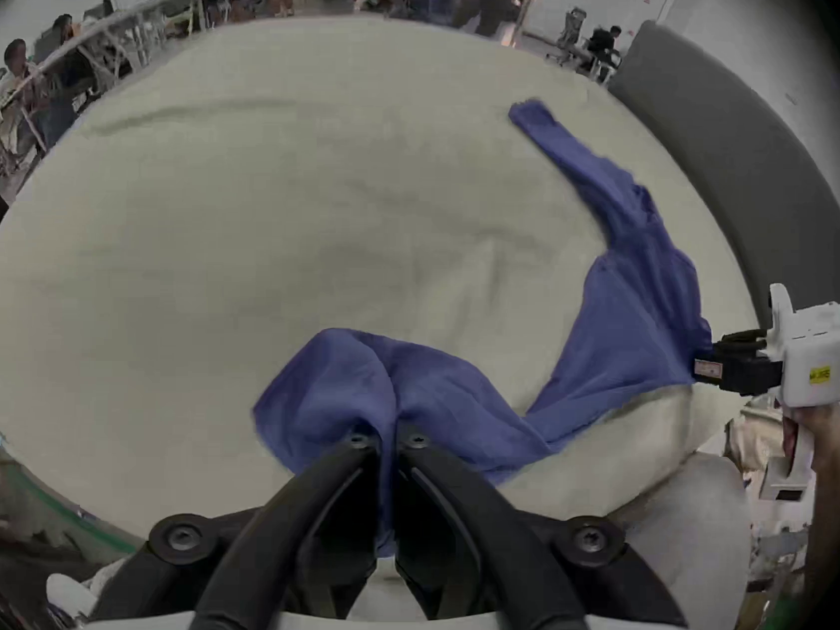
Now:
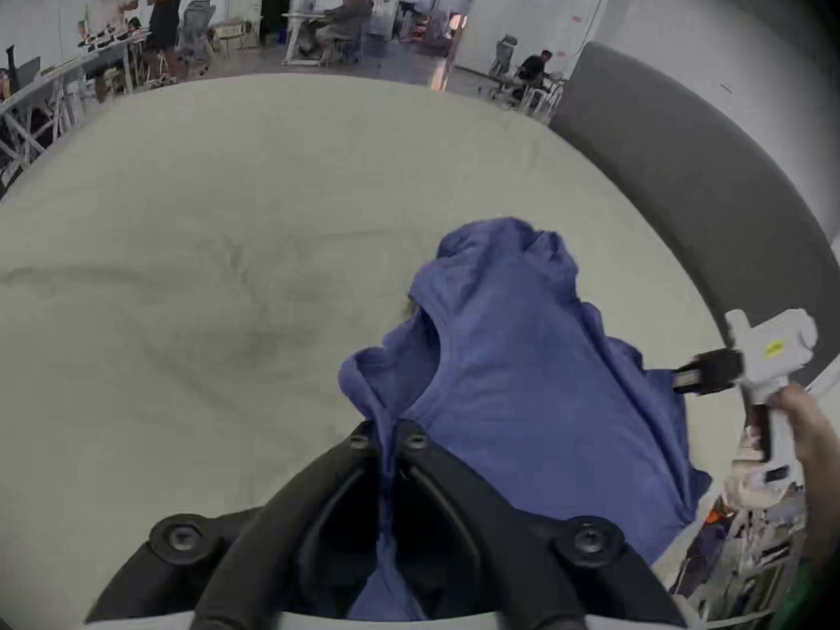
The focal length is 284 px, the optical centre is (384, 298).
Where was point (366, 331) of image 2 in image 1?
[483, 152]
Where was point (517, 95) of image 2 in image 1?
[585, 67]
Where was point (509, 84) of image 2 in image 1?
[576, 55]
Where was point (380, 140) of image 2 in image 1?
[473, 68]
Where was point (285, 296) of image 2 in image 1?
[427, 127]
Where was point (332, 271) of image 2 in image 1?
[456, 123]
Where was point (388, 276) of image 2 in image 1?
[493, 133]
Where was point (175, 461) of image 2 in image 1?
[352, 191]
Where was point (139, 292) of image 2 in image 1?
[311, 114]
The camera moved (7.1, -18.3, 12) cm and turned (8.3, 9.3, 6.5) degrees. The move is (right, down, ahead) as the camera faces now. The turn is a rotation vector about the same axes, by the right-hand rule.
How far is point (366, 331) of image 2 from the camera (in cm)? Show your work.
Same point in image 1: (483, 152)
Lens distortion: too large to triangulate
Depth ≈ 25.3 cm
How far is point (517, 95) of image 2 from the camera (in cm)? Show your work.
Same point in image 1: (585, 67)
Lens distortion: too large to triangulate
Depth ≈ 400.3 cm
